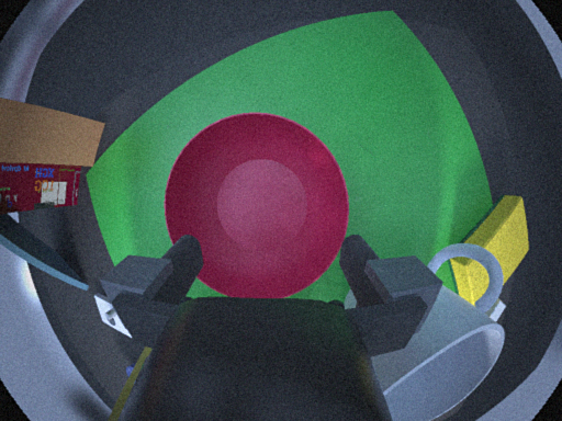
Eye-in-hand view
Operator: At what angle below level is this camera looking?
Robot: Approximately 82°.
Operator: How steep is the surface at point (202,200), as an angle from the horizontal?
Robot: Approximately 45°.
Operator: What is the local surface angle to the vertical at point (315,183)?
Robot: Approximately 46°.
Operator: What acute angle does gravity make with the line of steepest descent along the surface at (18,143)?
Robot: Approximately 0°.
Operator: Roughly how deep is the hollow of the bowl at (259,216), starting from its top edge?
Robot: Approximately 42 millimeters.
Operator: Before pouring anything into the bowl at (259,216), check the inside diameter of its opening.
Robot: Approximately 119 millimeters.
